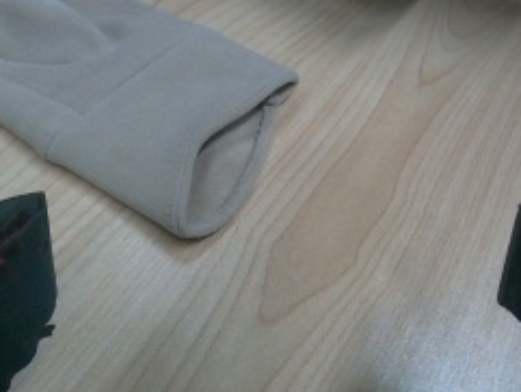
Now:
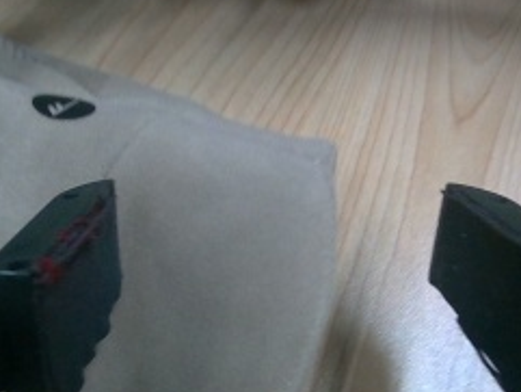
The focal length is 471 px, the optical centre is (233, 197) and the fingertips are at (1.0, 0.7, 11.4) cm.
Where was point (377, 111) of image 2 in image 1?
[359, 66]
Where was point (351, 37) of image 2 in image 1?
[367, 6]
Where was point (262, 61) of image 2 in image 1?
[291, 15]
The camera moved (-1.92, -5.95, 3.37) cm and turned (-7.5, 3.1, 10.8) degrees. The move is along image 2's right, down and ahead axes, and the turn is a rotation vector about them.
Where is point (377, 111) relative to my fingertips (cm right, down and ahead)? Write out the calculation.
Match in image 1: (359, 66)
Lens distortion: small
Without the rotation = (359, 66) rotated by (7.5, -3.1, -10.8) degrees = (304, -21)
Parallax in y = -21 - 111 = -132 px
Pixels from centre = -21 - 197 = -218 px
Depth = (focal length × move down - pixels from centre × move ahead) / parallax = (471 × (-5.95) - (-218) × 3.37) / (-132) = (-2802.45 - (-734.66)) / (-132) = -2067.79 / (-132) = 15.7 cm
Right of the camera = (x - centre x) × depth / focal length = (377 - 233) × 15.7 / 471 = 4.8 cm
Down from the camera = (y - centre y) × depth / focal length = (111 - 197) × 15.7 / 471 = -2.9 cm
Offset = (right, down, depth) - fingertips = (4.8, -2.9, 15.7) - (1.0, 0.7, 11.4) = (3.8, -3.6, 4.3) cm
If I closed now, would that point be between the fingertips? no
